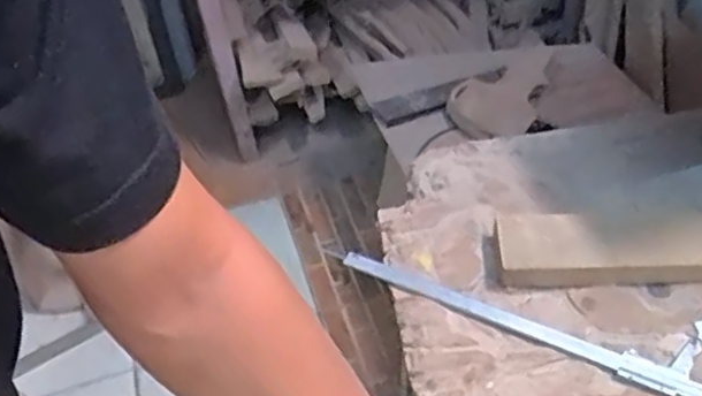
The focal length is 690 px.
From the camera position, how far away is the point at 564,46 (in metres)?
1.646

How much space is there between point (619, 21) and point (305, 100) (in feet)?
2.439

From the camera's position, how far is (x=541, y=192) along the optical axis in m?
0.744

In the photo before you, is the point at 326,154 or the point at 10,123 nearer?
the point at 10,123

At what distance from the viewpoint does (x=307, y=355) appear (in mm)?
366

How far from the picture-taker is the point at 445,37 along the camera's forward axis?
5.363 ft

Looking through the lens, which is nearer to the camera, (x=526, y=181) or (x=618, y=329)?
(x=618, y=329)

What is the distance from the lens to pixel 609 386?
0.588 m

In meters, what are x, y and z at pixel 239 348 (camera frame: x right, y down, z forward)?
(-0.055, 0.075, 0.346)

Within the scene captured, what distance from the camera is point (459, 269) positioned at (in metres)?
0.678

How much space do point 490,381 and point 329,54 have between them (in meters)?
1.213

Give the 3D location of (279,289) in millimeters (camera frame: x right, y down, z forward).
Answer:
(-37, 48, 360)

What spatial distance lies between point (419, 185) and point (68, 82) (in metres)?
0.542

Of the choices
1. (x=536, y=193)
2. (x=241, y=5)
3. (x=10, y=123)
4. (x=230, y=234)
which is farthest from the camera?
(x=241, y=5)

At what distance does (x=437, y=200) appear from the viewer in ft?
2.446

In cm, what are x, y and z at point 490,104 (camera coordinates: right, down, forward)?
(27.5, -18.4, 135.3)

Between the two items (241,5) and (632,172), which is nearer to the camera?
(632,172)

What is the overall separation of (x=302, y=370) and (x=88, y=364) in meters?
1.158

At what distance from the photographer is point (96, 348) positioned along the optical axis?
1.399 m

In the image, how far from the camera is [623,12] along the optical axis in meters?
1.471

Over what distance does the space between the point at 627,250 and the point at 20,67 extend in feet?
1.859

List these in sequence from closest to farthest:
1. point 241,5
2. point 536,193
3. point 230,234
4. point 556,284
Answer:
point 230,234 < point 556,284 < point 536,193 < point 241,5

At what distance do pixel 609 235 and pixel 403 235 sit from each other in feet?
0.675
